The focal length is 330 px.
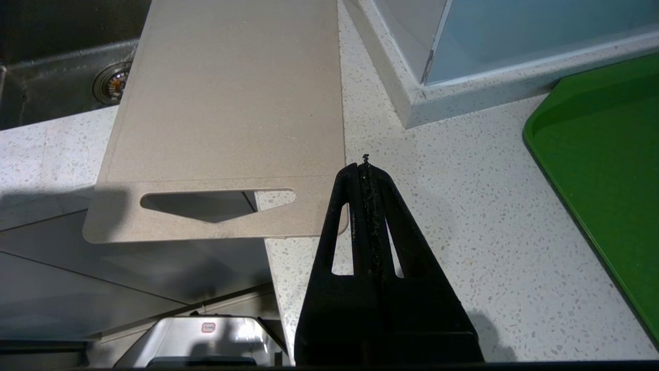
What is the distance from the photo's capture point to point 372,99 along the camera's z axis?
0.390 metres

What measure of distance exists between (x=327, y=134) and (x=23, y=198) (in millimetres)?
327

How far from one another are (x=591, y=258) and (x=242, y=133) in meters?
0.375

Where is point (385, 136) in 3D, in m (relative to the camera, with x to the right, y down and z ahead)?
(0.063, -0.059, 0.370)

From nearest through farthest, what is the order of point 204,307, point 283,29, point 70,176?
point 70,176, point 283,29, point 204,307

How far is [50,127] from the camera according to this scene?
0.381 m

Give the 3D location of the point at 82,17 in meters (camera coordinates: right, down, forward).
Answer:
(-0.481, -0.336, 0.637)

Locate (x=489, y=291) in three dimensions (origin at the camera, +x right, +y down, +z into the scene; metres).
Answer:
(0.146, 0.092, 0.297)

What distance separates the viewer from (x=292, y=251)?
29.6cm

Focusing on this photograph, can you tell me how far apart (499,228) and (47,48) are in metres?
0.882

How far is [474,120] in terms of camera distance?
0.378 metres

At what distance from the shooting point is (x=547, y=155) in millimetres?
359

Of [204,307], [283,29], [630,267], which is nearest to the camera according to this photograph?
[630,267]

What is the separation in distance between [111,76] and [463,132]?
693mm

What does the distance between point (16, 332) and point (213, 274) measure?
463 mm

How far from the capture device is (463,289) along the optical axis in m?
0.297

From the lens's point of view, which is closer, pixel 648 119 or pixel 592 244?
pixel 592 244

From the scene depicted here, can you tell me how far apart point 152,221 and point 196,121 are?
12.7 centimetres

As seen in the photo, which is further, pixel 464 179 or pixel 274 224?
pixel 464 179

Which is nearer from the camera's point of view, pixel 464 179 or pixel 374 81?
pixel 464 179

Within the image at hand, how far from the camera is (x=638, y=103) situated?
1.274ft

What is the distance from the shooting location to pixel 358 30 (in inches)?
16.87

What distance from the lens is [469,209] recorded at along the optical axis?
333 millimetres
